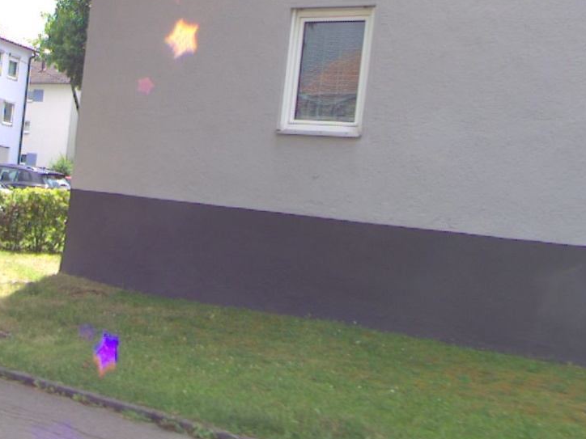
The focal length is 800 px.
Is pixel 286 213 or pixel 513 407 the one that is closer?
pixel 513 407

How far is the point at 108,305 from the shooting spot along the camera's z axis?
28.6 ft

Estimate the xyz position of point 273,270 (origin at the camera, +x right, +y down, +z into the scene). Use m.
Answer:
(-0.25, 0.56, 9.45)

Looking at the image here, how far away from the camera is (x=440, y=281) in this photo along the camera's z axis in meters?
8.82

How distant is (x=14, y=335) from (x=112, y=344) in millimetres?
1060

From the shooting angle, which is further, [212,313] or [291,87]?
[291,87]

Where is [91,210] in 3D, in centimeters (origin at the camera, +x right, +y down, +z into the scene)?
(-266, -11, 1038)

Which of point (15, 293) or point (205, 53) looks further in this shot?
point (205, 53)

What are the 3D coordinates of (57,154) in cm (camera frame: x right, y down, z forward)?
(-1922, -523, 6339)

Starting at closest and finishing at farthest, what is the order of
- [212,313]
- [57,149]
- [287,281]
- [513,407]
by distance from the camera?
1. [513,407]
2. [212,313]
3. [287,281]
4. [57,149]

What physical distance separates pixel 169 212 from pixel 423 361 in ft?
12.6

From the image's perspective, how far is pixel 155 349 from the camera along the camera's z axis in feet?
22.8

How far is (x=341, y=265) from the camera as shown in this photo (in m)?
9.16

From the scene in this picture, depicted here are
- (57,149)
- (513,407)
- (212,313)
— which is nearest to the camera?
(513,407)

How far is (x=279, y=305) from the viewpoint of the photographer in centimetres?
938

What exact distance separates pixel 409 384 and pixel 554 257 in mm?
2563

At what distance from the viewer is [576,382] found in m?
7.25

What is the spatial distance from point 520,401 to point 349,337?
2.00 metres

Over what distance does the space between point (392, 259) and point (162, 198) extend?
2.91m

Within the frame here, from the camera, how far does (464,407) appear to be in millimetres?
6179

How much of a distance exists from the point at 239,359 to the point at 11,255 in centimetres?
678

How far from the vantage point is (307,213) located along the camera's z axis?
30.7ft

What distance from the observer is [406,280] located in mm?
8941
